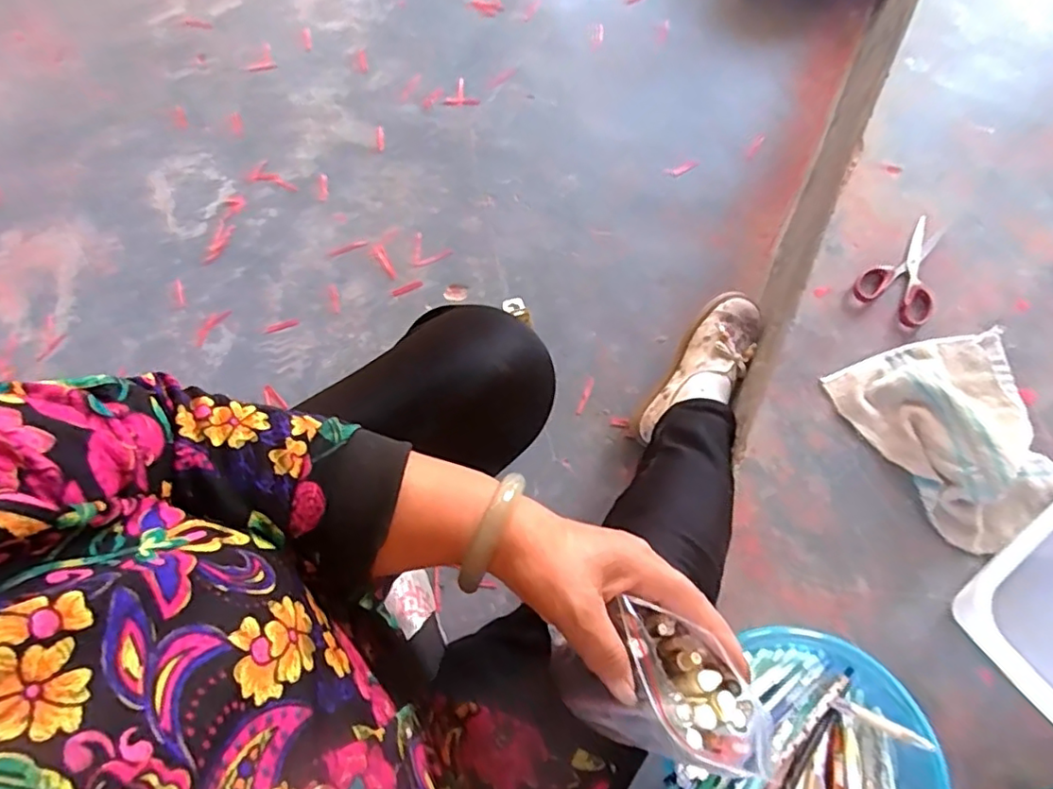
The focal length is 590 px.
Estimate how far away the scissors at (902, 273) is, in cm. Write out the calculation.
Edge pixels: (864, 305), (942, 231)
Actual size across the line of sight ≈ 12.9 cm
Size in pixels = √((942 − 864)² + (305 − 231)²) = 108 px
Distance = focal length × actual size ÷ size in pixels = 590 × 12.9 ÷ 108 = 70.5 cm
